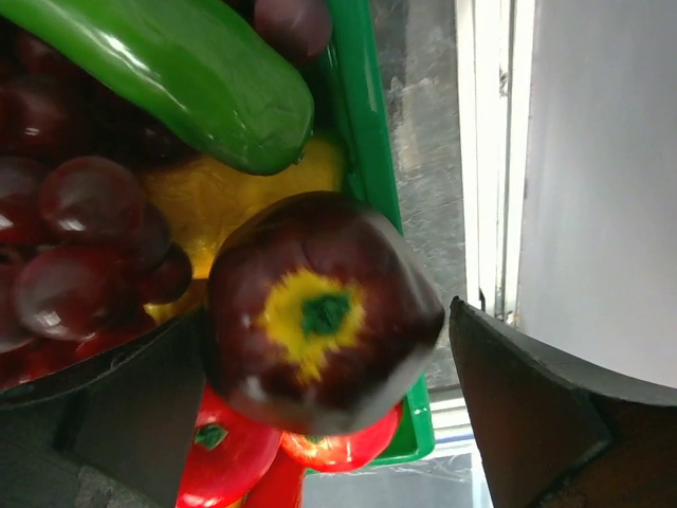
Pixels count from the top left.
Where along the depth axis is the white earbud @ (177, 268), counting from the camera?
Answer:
Can't see any white earbud.
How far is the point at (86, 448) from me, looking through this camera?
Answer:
72 millimetres.
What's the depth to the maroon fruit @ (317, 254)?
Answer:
101 millimetres.
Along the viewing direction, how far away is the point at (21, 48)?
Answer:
102 millimetres.
